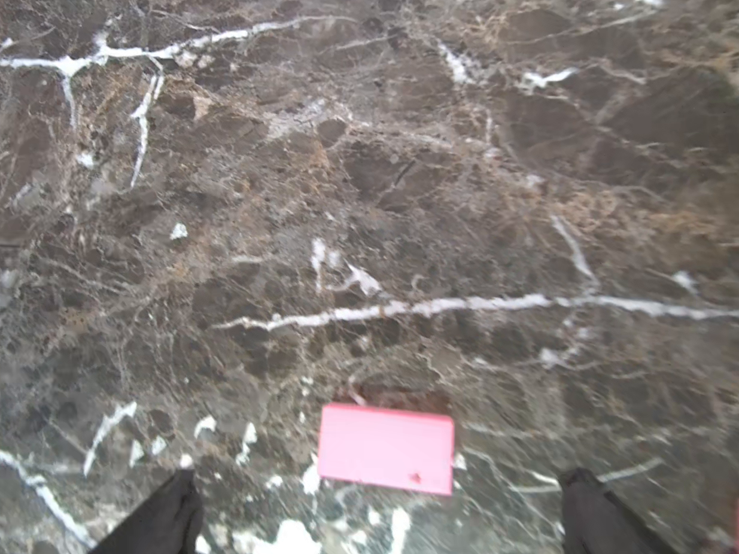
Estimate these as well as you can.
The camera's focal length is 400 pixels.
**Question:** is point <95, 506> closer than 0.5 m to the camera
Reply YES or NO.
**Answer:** YES.

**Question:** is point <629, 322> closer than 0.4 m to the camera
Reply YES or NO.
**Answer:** YES.

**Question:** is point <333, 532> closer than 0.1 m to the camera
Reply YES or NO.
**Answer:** NO.

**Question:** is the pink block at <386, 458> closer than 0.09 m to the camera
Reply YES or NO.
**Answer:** NO.

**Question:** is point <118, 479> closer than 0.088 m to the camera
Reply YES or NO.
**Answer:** NO.

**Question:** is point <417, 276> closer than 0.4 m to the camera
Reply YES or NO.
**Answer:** YES.

